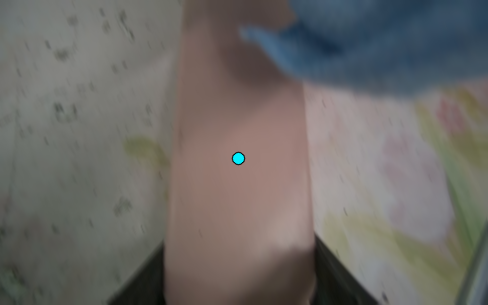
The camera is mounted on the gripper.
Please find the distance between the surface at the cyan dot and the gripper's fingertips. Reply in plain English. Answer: About 0.048m from the surface at the cyan dot.
